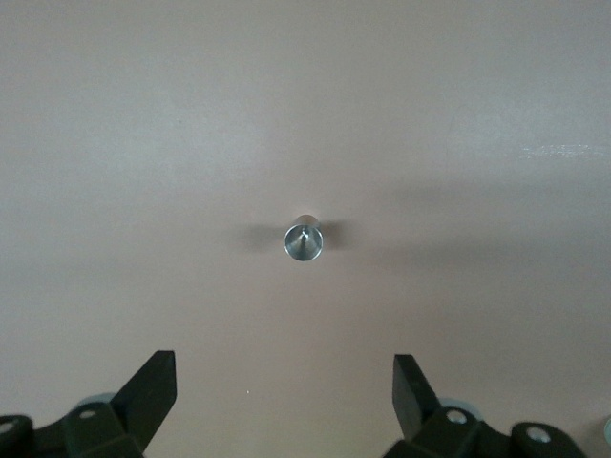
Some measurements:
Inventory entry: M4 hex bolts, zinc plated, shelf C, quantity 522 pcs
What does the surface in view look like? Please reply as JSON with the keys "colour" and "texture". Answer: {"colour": "beige-grey", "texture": "smooth"}
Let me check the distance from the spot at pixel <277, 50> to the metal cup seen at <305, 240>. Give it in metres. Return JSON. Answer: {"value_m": 0.283}
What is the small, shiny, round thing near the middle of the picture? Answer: a small silver metal cylinder or cup
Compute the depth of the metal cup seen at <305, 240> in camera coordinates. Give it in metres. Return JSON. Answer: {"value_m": 0.474}
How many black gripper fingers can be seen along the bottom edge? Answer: two
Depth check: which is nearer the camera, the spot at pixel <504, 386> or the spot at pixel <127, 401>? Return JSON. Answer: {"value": "spot at pixel <127, 401>"}
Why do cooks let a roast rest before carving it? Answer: Resting lets the juices settle back through the meat, so less runs out when it is cut.
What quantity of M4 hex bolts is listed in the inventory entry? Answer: 522 pcs
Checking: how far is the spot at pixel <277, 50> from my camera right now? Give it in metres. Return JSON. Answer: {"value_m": 0.531}
